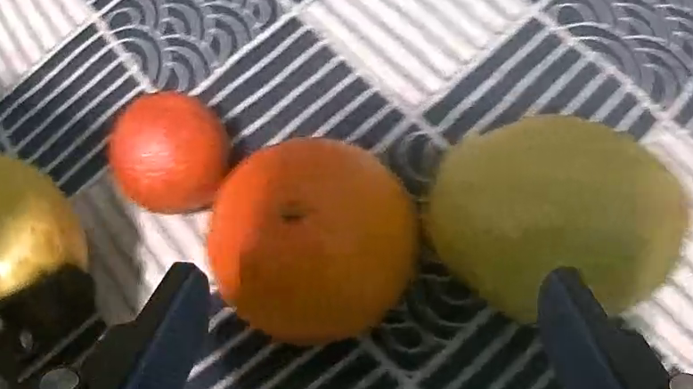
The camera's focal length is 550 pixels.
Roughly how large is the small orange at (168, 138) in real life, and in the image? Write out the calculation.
Real size ≈ 4.4 cm
Edges: (168, 92), (168, 214)
Size in the image = 214 - 92 = 122 px
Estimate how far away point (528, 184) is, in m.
0.144
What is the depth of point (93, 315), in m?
0.193
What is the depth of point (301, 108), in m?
0.223
